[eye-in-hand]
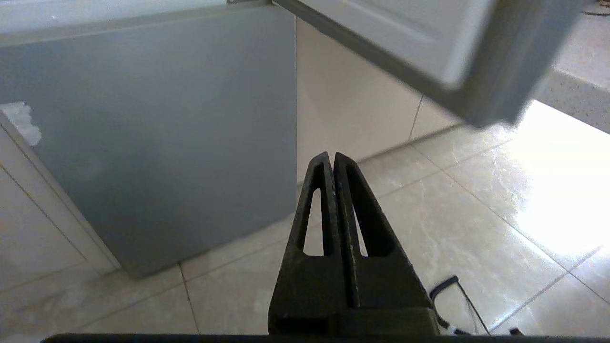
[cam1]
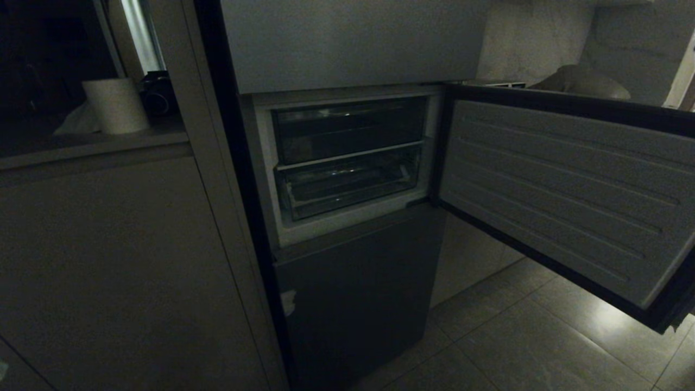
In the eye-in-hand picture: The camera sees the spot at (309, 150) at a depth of 1.21 m.
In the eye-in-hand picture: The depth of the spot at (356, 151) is 1.38 m.
